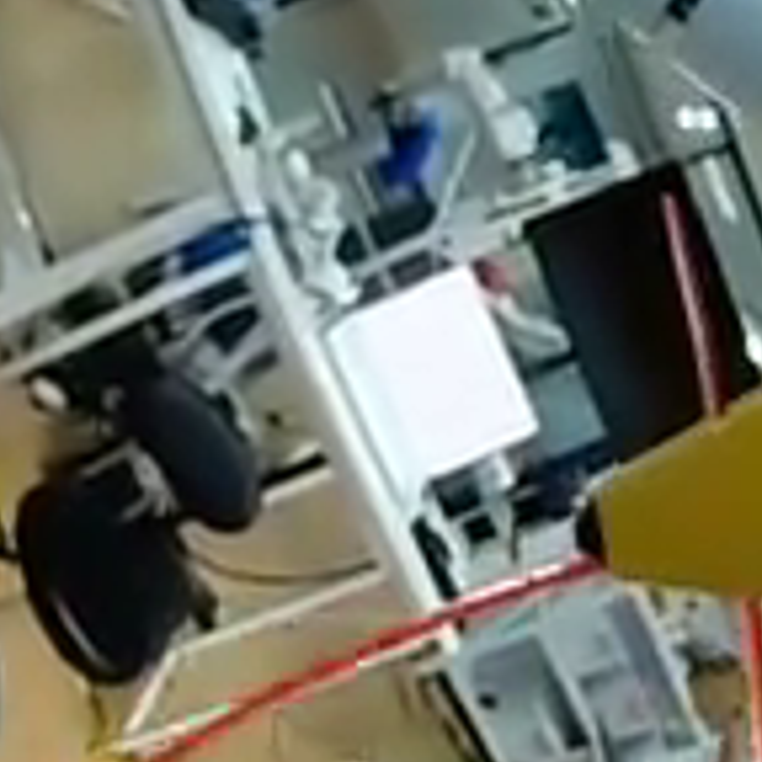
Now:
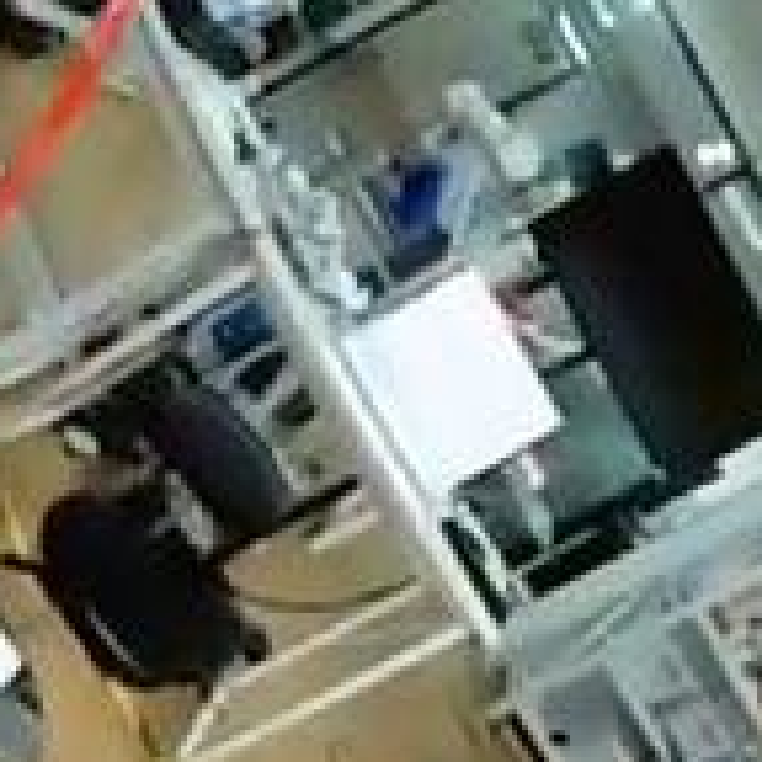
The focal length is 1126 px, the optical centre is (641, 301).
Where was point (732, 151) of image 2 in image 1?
[717, 124]
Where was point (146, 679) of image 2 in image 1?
[112, 676]
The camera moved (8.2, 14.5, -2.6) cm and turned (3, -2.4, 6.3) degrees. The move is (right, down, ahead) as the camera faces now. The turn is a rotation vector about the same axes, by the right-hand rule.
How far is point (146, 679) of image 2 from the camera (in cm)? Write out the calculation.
In image 1: (112, 676)
Lens distortion: too large to triangulate
Depth by eye ~ 144.0 cm
